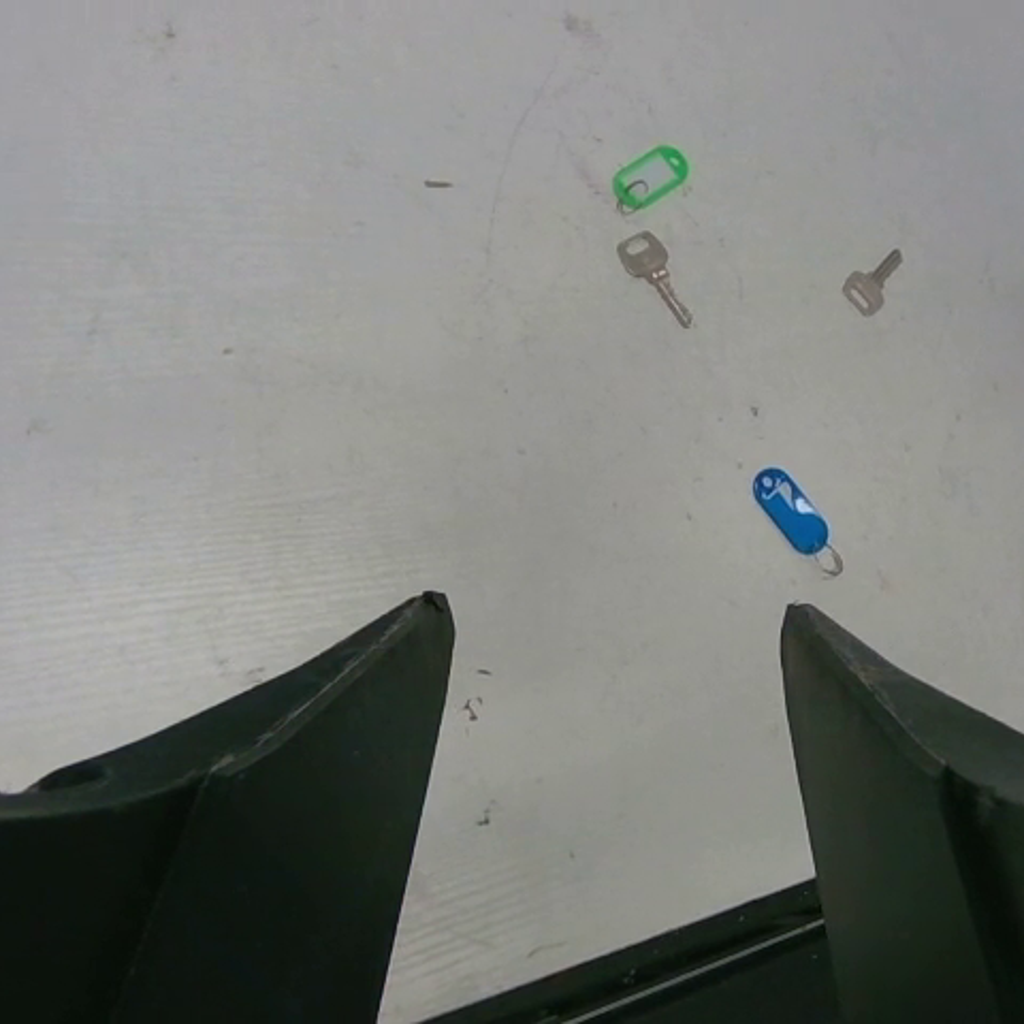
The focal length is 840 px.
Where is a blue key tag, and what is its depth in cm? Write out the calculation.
Position in the image: (779, 491)
Endpoints: (761, 471), (839, 573)
Apparent span = √((839 − 761)² + (573 − 471)²) = 128 px
Real span ≈ 6.4 cm
Distance from the camera = focal length × real span / apparent span = 840 × 6.4 / 128 = 42.0 cm
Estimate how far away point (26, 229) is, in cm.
31.6
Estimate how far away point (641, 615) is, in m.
0.37
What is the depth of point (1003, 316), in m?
0.50
